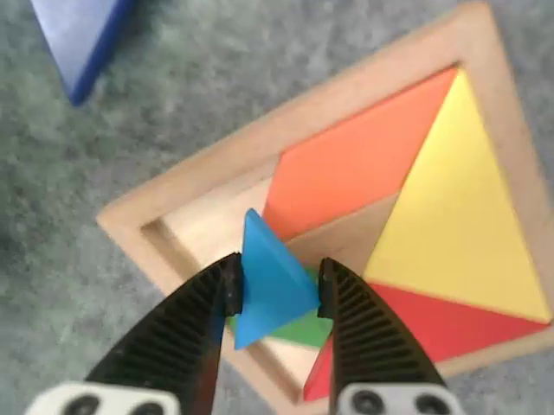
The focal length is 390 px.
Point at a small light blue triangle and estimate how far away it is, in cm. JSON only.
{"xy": [268, 281], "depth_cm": 11.6}
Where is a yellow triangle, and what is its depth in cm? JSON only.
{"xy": [459, 233], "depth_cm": 12.4}
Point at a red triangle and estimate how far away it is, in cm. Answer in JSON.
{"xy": [433, 324], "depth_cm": 14.0}
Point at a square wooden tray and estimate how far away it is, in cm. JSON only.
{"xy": [260, 147], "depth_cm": 11.4}
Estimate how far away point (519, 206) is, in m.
0.12
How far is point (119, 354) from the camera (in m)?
0.08
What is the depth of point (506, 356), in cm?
14.6
